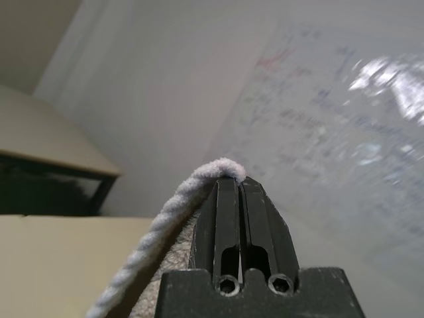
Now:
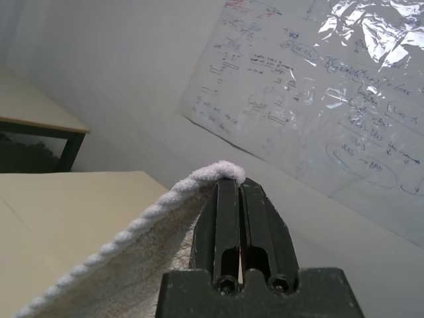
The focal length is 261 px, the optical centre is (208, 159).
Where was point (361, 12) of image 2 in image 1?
[393, 72]
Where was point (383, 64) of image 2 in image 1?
[419, 124]
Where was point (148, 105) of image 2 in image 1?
[178, 152]
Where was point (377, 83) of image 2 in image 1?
[414, 143]
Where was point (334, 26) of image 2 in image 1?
[365, 85]
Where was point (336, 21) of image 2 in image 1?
[367, 80]
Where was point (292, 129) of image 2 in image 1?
[322, 184]
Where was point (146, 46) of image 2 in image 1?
[180, 98]
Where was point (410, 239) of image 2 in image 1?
out of view
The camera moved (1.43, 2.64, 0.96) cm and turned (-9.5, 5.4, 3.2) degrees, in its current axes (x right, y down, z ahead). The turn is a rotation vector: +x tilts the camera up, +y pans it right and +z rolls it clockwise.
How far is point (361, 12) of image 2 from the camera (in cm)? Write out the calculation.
In image 1: (393, 72)
Lens distortion: small
Without the rotation = (393, 72) rotated by (9.5, -5.4, -3.2) degrees = (364, 18)
Disparity in y = 18 - 12 = 6 px, too small to triangulate
Depth by eye ≈ 98.6 cm
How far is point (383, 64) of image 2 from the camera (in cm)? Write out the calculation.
In image 1: (419, 124)
Lens distortion: small
Without the rotation = (419, 124) rotated by (9.5, -5.4, -3.2) degrees = (385, 72)
Disparity in y = 72 - 64 = 8 px, too small to triangulate
Depth by eye ≈ 95.7 cm
